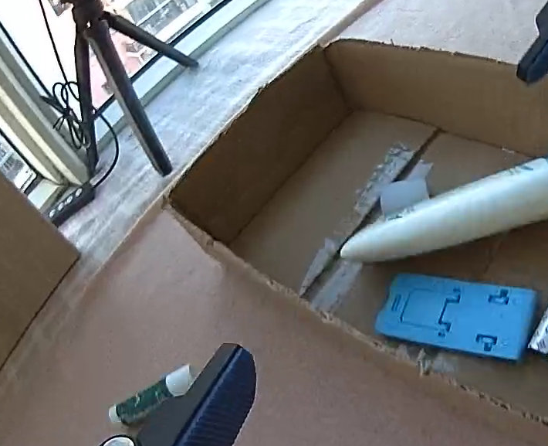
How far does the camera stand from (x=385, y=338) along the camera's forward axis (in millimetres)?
236

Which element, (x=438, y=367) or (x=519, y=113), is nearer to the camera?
(x=438, y=367)

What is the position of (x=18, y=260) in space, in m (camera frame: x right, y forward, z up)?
(-0.240, 0.392, -0.033)

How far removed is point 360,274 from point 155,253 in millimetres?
177

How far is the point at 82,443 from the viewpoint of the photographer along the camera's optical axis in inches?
11.52

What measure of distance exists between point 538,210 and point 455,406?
0.347 ft

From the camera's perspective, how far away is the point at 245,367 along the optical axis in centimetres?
11.3

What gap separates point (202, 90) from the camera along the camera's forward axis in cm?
51.8

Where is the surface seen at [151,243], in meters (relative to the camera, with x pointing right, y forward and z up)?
(-0.101, 0.378, -0.016)

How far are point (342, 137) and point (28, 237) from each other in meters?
0.294

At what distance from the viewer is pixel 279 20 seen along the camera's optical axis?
55.4 cm

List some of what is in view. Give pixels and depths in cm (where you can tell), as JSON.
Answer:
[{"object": "open cardboard box", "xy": [270, 157], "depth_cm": 32.9}, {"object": "blue phone stand", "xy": [456, 315], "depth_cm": 21.2}, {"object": "green lip balm", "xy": [150, 396]}]

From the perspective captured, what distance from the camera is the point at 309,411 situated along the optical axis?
0.234 meters

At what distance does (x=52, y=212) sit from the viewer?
1.601 ft

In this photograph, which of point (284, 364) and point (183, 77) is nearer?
point (284, 364)

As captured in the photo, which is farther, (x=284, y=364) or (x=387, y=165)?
(x=387, y=165)

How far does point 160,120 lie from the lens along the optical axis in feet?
1.693

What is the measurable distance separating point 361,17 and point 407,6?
0.168ft
